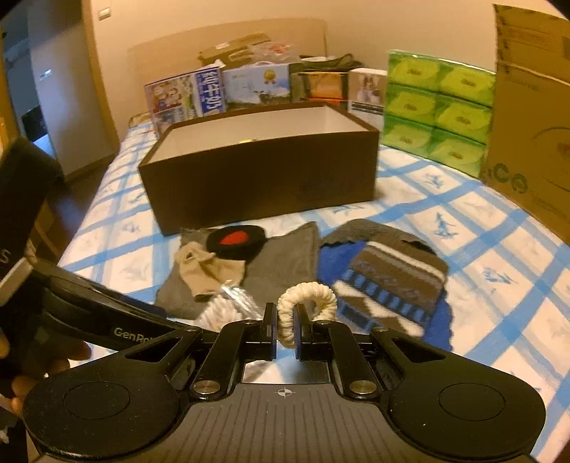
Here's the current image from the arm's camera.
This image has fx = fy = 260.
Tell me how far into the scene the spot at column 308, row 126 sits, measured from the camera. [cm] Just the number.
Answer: 55.0
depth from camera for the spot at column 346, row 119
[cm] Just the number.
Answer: 43.9
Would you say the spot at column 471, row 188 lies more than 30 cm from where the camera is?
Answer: Yes.
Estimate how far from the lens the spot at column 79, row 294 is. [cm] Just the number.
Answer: 11.0
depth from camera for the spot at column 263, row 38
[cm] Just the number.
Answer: 122.2
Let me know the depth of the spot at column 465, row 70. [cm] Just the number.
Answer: 36.4
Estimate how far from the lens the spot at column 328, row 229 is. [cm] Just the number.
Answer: 36.2
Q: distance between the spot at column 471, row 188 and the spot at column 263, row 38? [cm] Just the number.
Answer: 146.2
